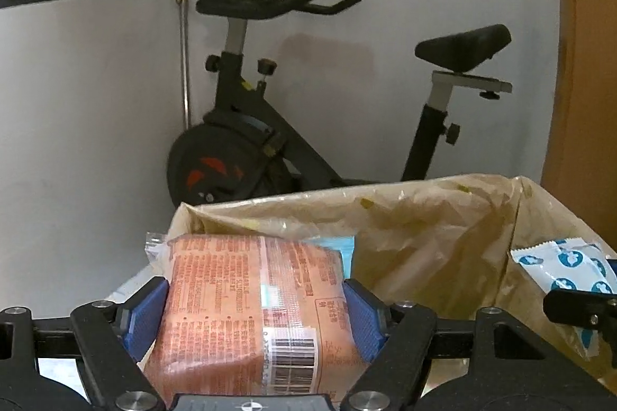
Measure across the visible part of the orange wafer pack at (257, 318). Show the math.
Actual size ~ 6.4 cm
Edge pixels: (162, 319), (348, 318)
Size in the image = sqrt((348 - 162)**2 + (319 - 318)**2) = 186 px
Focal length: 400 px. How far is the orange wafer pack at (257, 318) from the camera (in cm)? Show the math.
Distance from the camera = focal length * actual size / size in the image = 400 * 6.4 / 186 = 13.8 cm
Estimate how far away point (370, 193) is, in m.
0.298
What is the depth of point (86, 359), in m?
0.072
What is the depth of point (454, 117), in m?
1.080
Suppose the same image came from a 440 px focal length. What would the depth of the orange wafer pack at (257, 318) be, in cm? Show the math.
Distance from the camera = focal length * actual size / size in the image = 440 * 6.4 / 186 = 15.1 cm
